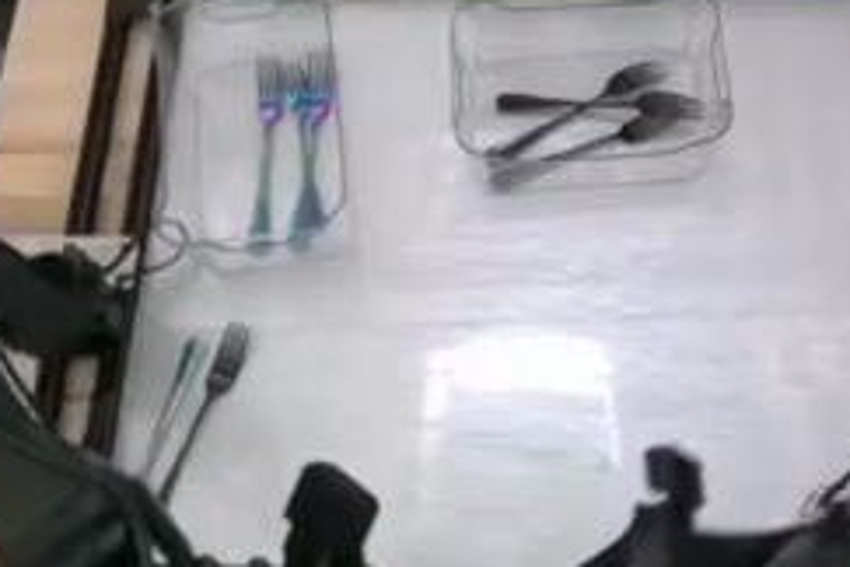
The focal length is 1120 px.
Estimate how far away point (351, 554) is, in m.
0.700
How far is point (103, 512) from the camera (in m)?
0.568
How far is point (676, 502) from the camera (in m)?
0.734
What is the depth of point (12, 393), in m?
0.591
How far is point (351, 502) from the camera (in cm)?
68.9
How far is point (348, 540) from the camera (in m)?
0.702
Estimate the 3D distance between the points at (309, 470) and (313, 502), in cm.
2.1
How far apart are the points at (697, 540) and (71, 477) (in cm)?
34.9
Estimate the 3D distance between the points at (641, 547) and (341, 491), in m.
0.188
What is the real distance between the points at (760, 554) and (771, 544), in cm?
0.9
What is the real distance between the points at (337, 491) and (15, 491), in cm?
18.7
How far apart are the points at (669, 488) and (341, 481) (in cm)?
20.8
